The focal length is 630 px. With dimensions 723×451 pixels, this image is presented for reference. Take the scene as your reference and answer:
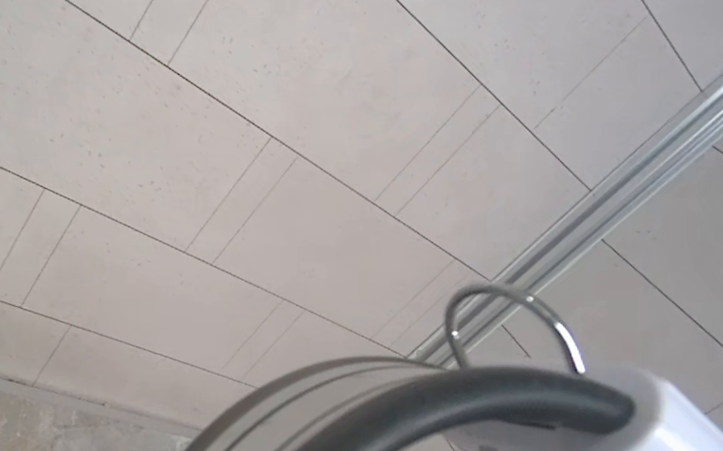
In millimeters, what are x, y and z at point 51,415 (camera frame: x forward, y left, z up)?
(567, 304, -176)

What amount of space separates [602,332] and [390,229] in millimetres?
260

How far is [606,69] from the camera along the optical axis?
748 millimetres

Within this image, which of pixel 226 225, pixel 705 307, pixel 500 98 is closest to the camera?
pixel 226 225

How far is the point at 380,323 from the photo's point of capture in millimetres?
837

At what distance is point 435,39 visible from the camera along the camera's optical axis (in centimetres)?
62.4

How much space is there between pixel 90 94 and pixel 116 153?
55mm

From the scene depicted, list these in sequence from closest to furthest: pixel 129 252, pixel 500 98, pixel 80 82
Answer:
pixel 80 82
pixel 129 252
pixel 500 98

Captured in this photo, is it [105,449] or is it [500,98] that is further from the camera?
[500,98]

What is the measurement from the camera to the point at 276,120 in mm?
589

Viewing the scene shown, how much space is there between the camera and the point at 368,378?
0.310 ft

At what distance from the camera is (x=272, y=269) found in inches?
27.23

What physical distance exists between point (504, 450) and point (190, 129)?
0.477 m

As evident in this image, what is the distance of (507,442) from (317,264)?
0.610 meters

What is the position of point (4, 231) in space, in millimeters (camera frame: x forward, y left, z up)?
(501, 307, 4)

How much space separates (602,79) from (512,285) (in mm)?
229

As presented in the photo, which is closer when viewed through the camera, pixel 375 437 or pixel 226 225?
pixel 375 437

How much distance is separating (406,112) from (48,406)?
438mm

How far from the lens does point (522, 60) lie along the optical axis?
0.686 metres

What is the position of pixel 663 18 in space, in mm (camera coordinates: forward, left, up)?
(742, -244, 160)

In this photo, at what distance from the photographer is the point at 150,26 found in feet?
1.581

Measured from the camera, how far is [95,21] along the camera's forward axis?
456 millimetres

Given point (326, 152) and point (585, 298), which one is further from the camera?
point (585, 298)
